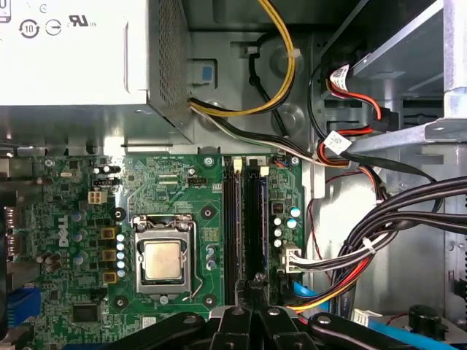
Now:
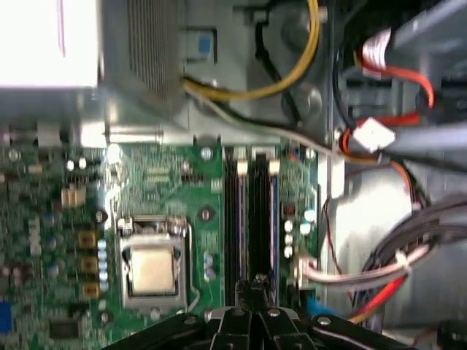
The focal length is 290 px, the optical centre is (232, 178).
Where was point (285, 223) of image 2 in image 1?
[275, 219]
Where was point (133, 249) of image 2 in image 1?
[146, 241]
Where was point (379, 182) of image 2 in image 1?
[354, 185]
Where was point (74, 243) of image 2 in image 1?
[96, 237]
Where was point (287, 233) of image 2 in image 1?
[276, 228]
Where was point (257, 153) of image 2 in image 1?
[251, 160]
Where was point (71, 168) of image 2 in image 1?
[96, 173]
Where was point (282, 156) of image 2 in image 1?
[272, 163]
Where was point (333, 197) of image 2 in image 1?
[315, 198]
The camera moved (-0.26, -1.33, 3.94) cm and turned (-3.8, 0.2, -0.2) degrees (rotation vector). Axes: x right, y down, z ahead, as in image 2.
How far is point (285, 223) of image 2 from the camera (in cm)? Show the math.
Same point in image 1: (275, 219)
Lens distortion: small
With the camera's turn undone = (275, 219) rotated by (3.8, -0.2, 0.2) degrees = (274, 200)
Shift in y = 200 - 223 = -23 px
Pixels from centre = 200 - 178 = 22 px
Depth = (focal length × move down - pixels from centre × move ahead) / shift = (290 × (-1.33) - 22 × 3.94) / (-23) = (-385.7 - 86.68) / (-23) = -472.38 / (-23) = 20.5 cm
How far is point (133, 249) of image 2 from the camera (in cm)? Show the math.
Same point in image 1: (146, 241)
Lens distortion: small
With the camera's turn undone = (146, 241) rotated by (3.8, -0.2, 0.2) degrees = (146, 221)
Shift in y = 221 - 249 = -28 px
Pixels from centre = 221 - 178 = 43 px
Depth = (focal length × move down - pixels from centre × move ahead) / shift = (290 × (-1.33) - 43 × 3.94) / (-28) = (-385.7 - 169.42) / (-28) = -555.12 / (-28) = 19.8 cm
